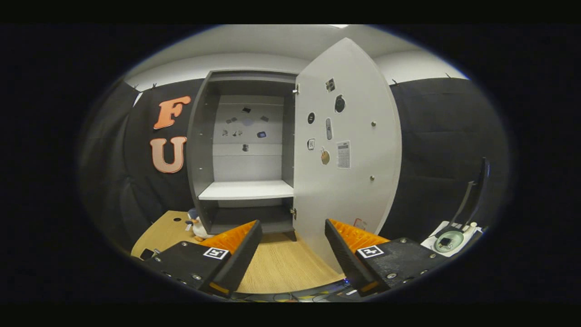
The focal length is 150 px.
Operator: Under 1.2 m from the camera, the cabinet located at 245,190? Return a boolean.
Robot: True
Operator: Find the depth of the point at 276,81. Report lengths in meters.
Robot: About 0.512 m.
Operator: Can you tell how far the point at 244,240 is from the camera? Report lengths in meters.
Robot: About 0.100 m.
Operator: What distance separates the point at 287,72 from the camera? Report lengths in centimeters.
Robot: About 50.6 cm.
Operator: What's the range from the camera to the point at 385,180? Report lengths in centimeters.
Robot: About 16.6 cm.
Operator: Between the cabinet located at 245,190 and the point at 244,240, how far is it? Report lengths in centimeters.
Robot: About 50.7 cm.
